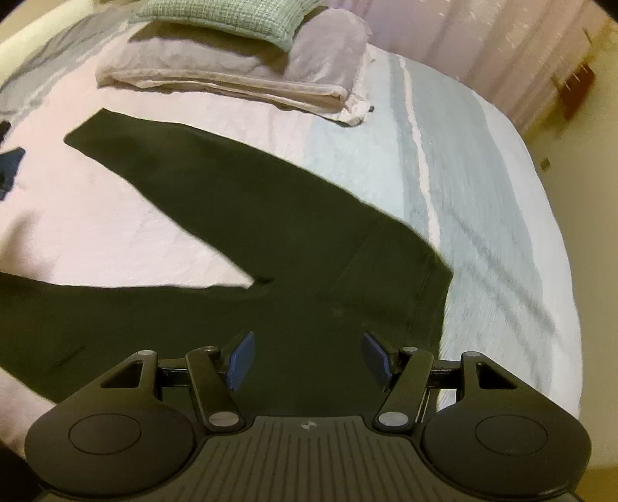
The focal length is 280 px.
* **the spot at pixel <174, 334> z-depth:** 31 centimeters
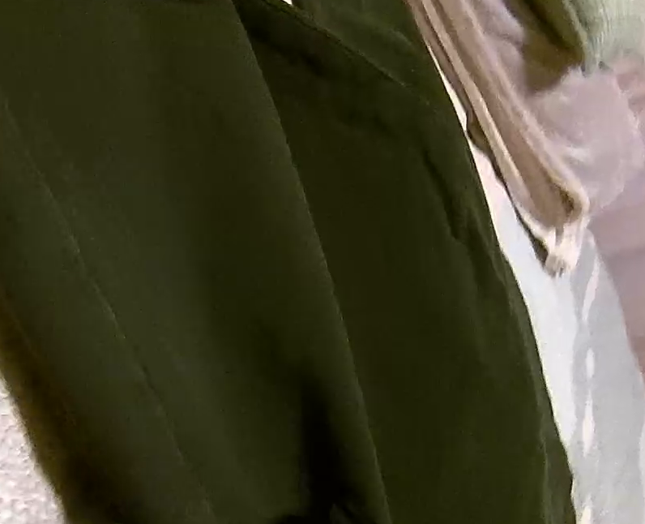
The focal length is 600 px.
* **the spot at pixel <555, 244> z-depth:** 70 centimeters
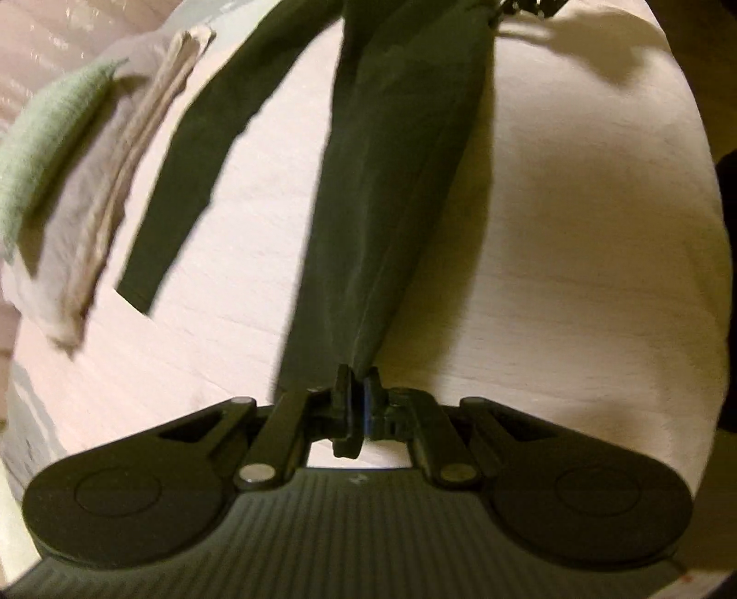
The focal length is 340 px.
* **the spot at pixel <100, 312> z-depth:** 48 centimeters
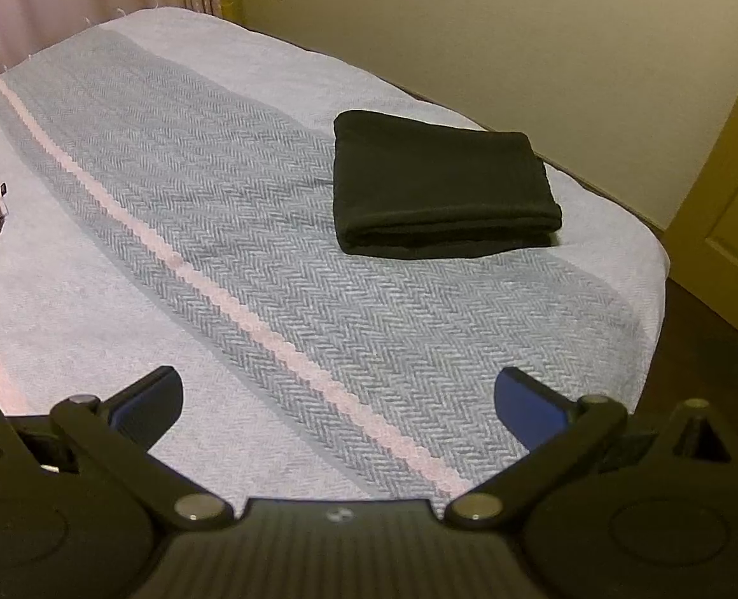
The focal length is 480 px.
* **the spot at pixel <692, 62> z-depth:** 101 centimeters
